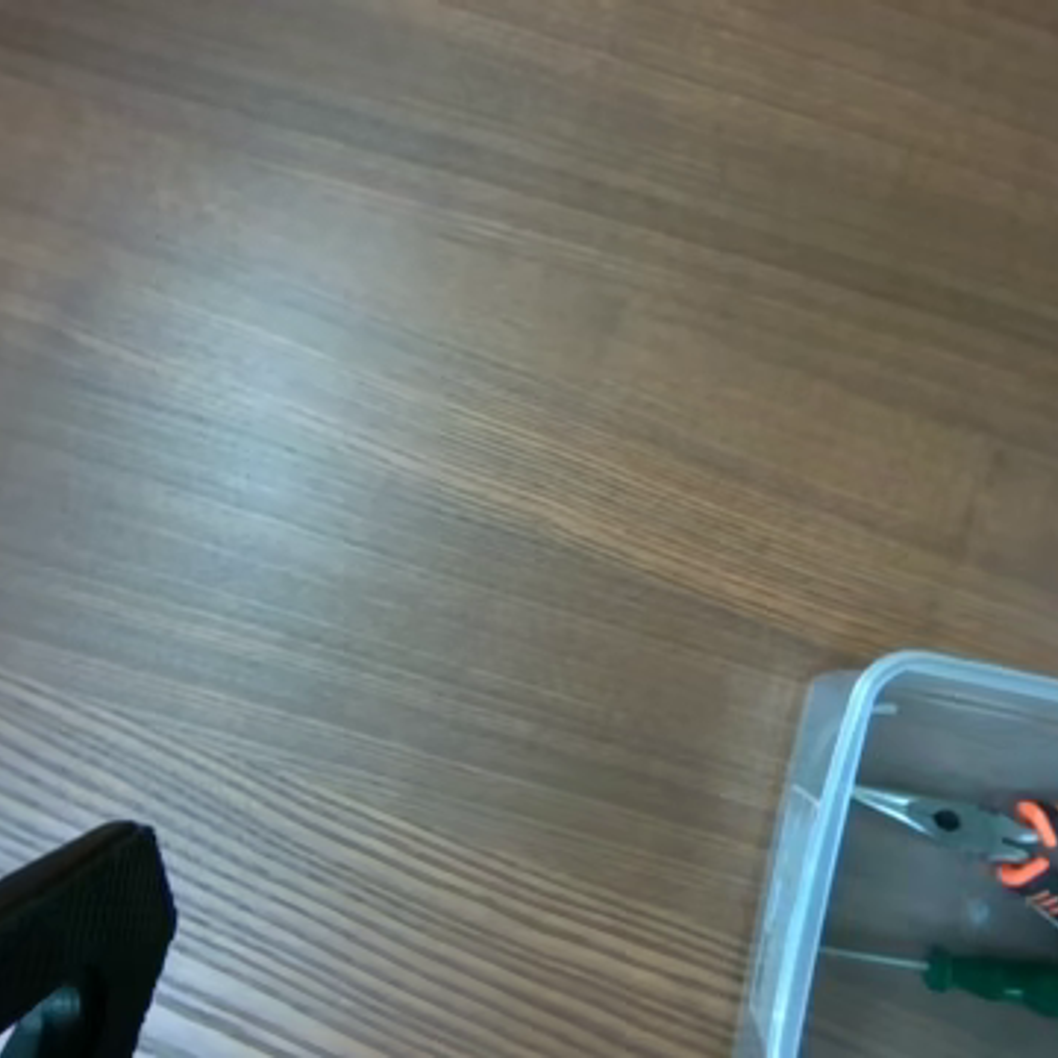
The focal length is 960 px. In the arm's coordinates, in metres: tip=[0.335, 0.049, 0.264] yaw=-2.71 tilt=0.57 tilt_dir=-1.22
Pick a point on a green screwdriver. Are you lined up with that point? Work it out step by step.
Green screwdriver: at (1021, 983)
Spot straight below the gripper: (588, 699)
Error right in the picture: about 0.169 m
Error up in the picture: about -0.107 m
Picture right, in the arm's axes = (cos(yaw), sin(yaw)) = (cos(-2.71), sin(-2.71)) = (-0.908, -0.418)
Picture up, in the arm's axes = (-sin(yaw), cos(yaw)) = (0.418, -0.908)
Move = error right * picture right + error up * picture up = 0.169 * (-0.908, -0.418) + (-0.107) * (0.418, -0.908) = (-0.198, 0.027) m
Goal = tip + move = (0.335, 0.049) + (-0.198, 0.027) = (0.137, 0.076) m
Distance to move = sqrt((-0.198)^2 + 0.027^2) = 0.200 m
Lined up (within 0.02 m)? 0.200 >= 0.02, so no
